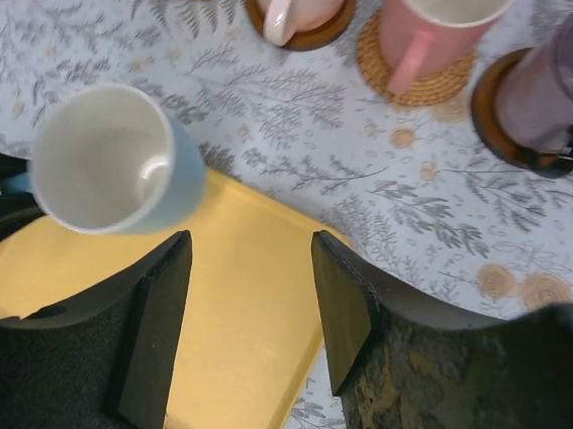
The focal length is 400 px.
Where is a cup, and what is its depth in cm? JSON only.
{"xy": [115, 167], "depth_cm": 27.2}
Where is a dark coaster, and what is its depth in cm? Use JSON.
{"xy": [499, 143], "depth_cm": 33.3}
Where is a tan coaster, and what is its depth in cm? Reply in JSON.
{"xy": [437, 88], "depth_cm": 35.3}
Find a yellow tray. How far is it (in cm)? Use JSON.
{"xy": [251, 337], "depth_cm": 33.7}
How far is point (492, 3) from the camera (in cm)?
27.1
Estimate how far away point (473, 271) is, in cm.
33.0
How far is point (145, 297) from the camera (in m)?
0.088
